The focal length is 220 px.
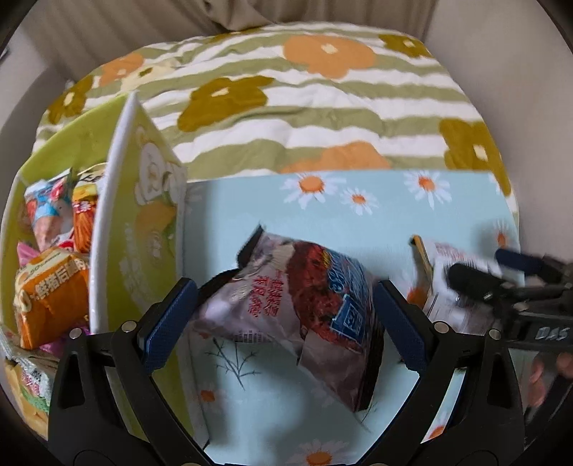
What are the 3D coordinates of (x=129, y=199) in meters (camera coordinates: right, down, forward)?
(-0.097, -0.012, 0.112)

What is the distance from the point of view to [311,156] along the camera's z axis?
447 millimetres

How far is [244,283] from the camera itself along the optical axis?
0.351 ft

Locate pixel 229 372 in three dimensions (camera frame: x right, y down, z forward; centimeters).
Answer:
(-5.0, 13.6, 15.6)

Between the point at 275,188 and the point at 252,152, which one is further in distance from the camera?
the point at 252,152

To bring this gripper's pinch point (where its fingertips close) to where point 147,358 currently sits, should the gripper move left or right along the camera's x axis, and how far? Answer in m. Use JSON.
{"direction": "left", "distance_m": 0.049}

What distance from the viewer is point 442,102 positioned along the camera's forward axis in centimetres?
45.8

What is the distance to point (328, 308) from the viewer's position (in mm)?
100

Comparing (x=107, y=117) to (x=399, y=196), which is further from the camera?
(x=399, y=196)

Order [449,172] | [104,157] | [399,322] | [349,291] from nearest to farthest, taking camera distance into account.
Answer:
[399,322] → [349,291] → [104,157] → [449,172]

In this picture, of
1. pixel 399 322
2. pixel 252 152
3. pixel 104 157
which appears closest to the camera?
pixel 399 322

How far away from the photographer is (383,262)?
7.15 inches

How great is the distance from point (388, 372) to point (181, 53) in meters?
1.133

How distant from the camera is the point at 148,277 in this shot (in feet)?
0.406

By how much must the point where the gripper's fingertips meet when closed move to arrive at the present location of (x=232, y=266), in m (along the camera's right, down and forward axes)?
(-0.047, 0.007, 0.061)

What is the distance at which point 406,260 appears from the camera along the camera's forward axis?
0.590ft

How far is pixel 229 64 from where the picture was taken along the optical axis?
1.858 feet

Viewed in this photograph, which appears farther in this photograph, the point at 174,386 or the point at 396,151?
the point at 396,151

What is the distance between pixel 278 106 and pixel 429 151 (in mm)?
375

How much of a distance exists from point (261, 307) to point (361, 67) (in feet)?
2.287

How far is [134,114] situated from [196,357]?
20.7 centimetres

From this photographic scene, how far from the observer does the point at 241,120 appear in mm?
465

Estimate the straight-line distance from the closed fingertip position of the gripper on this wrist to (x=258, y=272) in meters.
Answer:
0.025

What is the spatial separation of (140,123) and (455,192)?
317 mm

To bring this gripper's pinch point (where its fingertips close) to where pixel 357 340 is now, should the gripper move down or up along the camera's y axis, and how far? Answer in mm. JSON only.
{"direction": "down", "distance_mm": 28}

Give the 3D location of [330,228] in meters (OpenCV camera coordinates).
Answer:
(0.041, 0.008, 0.198)

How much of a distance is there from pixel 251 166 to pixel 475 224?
0.386 metres
